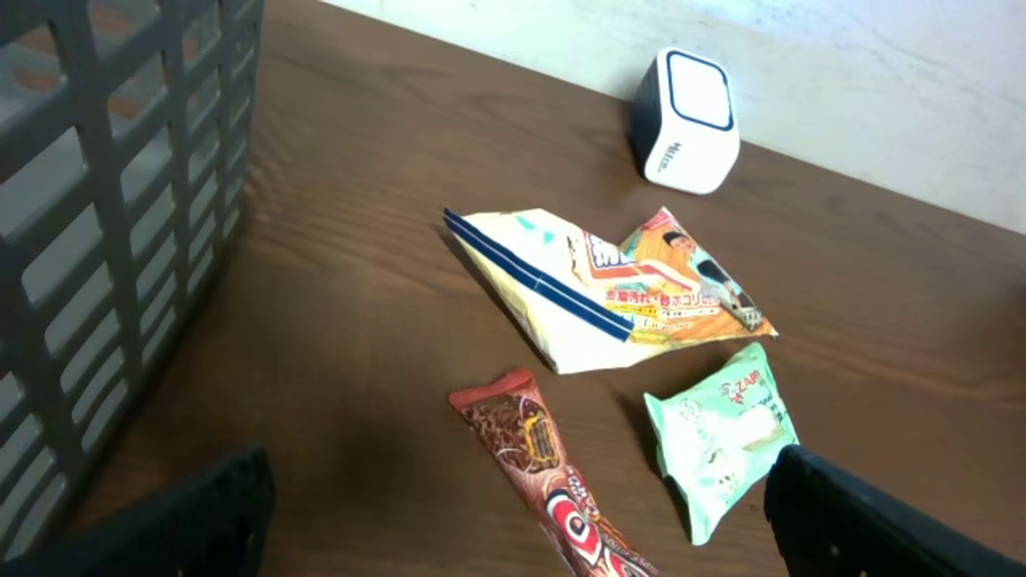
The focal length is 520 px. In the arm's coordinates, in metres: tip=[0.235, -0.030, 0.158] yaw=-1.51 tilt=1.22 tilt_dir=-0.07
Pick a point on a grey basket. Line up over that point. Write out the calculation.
Grey basket: at (111, 209)
Spot straight below the gripper: below the picture
Gap right in the picture ~ -0.100 m
Gap up in the picture ~ 0.063 m
Picture right, in the arm's axes = (cos(yaw), sin(yaw)) = (cos(-1.51), sin(-1.51)) = (0.061, -0.998)
Picture up, in the arm's axes = (-sin(yaw), cos(yaw)) = (0.998, 0.061)
Move = gap right * picture right + gap up * picture up = -0.100 * (0.061, -0.998) + 0.063 * (0.998, 0.061) = (0.057, 0.104) m
Goal = tip + move = (0.235, -0.030) + (0.057, 0.104) = (0.292, 0.074) m
Length of the move = sqrt(0.057**2 + 0.104**2) = 0.119 m
Lined up before the move (within 0.02 m)? 0.119 >= 0.02, so no
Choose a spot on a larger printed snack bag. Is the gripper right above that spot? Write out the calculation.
Larger printed snack bag: at (601, 289)
Spot straight below the gripper: below the picture
Gap right in the picture ~ 0.091 m
Gap up in the picture ~ 0.168 m
Picture right, in the arm's axes = (cos(yaw), sin(yaw)) = (cos(-1.51), sin(-1.51)) = (0.061, -0.998)
Picture up, in the arm's axes = (-sin(yaw), cos(yaw)) = (0.998, 0.061)
Move = gap right * picture right + gap up * picture up = 0.091 * (0.061, -0.998) + 0.168 * (0.998, 0.061) = (0.173, -0.081) m
Goal = tip + move = (0.235, -0.030) + (0.173, -0.081) = (0.408, -0.111) m
Length of the move = sqrt(0.173**2 + (-0.081)**2) = 0.191 m
Lined up (within 0.02 m)? 0.191 >= 0.02, so no
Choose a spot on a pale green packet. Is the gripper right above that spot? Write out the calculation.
Pale green packet: at (725, 433)
Spot straight below the gripper: below the picture
Gap right in the picture ~ 0.174 m
Gap up in the picture ~ 0.102 m
Picture right, in the arm's axes = (cos(yaw), sin(yaw)) = (cos(-1.51), sin(-1.51)) = (0.061, -0.998)
Picture up, in the arm's axes = (-sin(yaw), cos(yaw)) = (0.998, 0.061)
Move = gap right * picture right + gap up * picture up = 0.174 * (0.061, -0.998) + 0.102 * (0.998, 0.061) = (0.112, -0.167) m
Goal = tip + move = (0.235, -0.030) + (0.112, -0.167) = (0.347, -0.197) m
Length of the move = sqrt(0.112**2 + (-0.167)**2) = 0.201 m
Lined up (within 0.02 m)? 0.201 >= 0.02, so no
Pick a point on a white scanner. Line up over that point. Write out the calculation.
White scanner: at (690, 119)
Spot straight below the gripper: below the picture
Gap right in the picture ~ 0.196 m
Gap up in the picture ~ 0.394 m
Picture right, in the arm's axes = (cos(yaw), sin(yaw)) = (cos(-1.51), sin(-1.51)) = (0.061, -0.998)
Picture up, in the arm's axes = (-sin(yaw), cos(yaw)) = (0.998, 0.061)
Move = gap right * picture right + gap up * picture up = 0.196 * (0.061, -0.998) + 0.394 * (0.998, 0.061) = (0.405, -0.172) m
Goal = tip + move = (0.235, -0.030) + (0.405, -0.172) = (0.640, -0.202) m
Length of the move = sqrt(0.405**2 + (-0.172)**2) = 0.440 m
Lined up before the move (within 0.02 m)? 0.440 >= 0.02, so no
